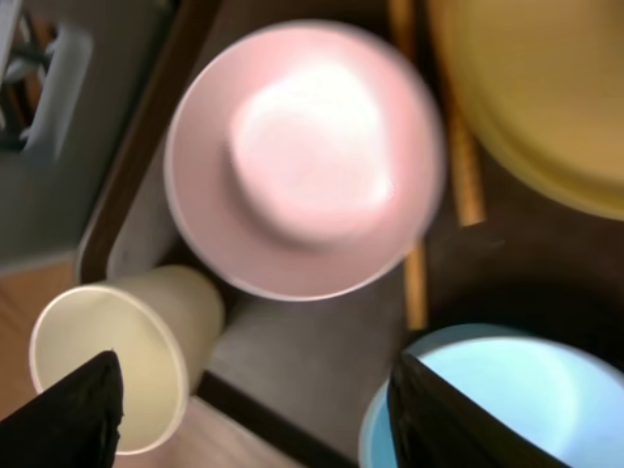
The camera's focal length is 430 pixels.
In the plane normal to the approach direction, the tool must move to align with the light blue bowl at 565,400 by 0.159 metres to the right and 0.094 metres down.
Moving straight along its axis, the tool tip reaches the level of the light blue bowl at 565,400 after 0.087 metres.
